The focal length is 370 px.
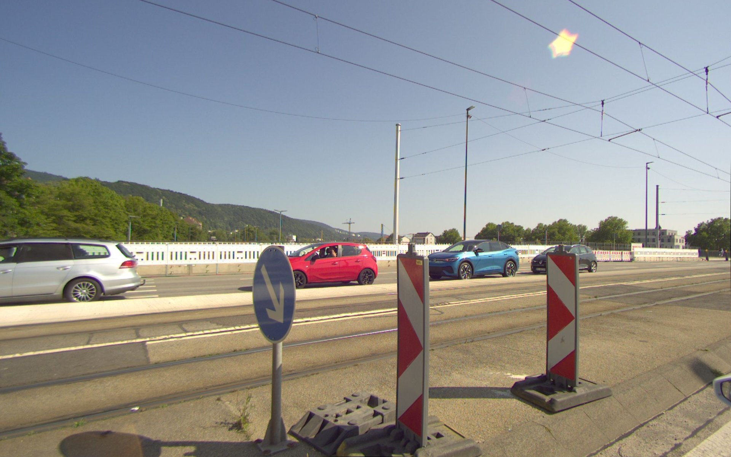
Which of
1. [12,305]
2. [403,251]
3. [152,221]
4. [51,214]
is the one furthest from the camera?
[152,221]

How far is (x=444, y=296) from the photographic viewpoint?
29.1 feet

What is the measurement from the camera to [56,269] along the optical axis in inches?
320

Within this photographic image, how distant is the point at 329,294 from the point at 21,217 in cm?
3619

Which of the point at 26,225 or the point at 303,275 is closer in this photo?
the point at 303,275

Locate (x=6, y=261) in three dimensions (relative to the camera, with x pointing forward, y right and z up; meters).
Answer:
(7.72, -7.46, -0.59)

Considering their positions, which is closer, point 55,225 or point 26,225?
point 26,225

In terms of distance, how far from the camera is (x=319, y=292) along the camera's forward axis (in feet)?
30.3

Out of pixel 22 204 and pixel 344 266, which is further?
pixel 22 204

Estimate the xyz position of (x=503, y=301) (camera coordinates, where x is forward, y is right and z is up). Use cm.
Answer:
(810, 292, -146)

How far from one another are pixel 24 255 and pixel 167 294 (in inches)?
117

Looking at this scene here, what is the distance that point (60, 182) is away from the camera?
46.1 meters

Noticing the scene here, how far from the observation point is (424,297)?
8685 millimetres

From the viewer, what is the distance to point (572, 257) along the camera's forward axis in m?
3.13

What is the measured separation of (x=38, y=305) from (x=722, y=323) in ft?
40.1

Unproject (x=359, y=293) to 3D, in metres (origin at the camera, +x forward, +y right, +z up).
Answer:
(9.17, -0.20, -1.46)

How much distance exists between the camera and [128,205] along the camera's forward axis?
6854 centimetres

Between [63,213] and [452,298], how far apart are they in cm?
4955

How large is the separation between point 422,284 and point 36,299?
967 cm

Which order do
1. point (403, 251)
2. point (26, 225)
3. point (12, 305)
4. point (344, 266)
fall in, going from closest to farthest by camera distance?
point (12, 305) < point (344, 266) < point (403, 251) < point (26, 225)

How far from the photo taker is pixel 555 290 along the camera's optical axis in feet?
10.7

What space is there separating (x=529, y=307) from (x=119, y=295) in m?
9.69

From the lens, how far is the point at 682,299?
27.6ft
